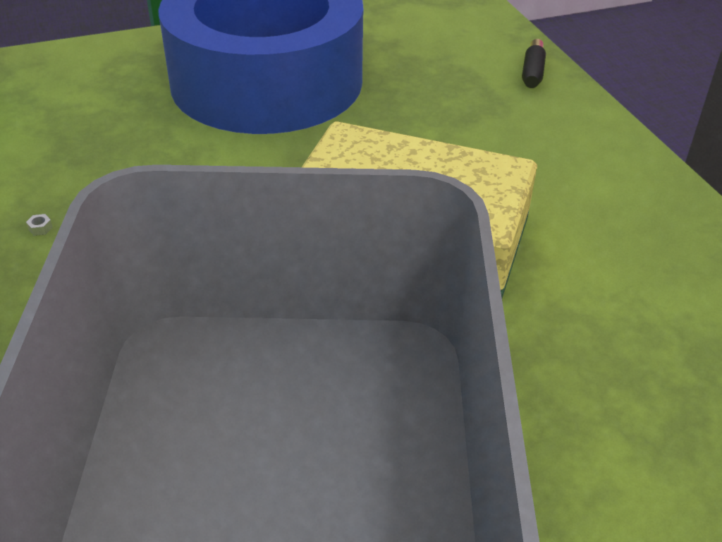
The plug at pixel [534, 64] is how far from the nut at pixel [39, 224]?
29.3 centimeters.
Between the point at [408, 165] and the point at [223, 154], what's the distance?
11.6 centimeters.
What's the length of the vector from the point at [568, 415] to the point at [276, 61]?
23.5 centimeters.
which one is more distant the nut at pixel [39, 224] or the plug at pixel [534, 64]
The plug.
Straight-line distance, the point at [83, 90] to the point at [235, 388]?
25.6 centimeters.
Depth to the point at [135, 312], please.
34.9 centimeters.
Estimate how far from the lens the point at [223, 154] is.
45.6 centimeters.
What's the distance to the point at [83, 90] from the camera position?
50.3 centimeters.
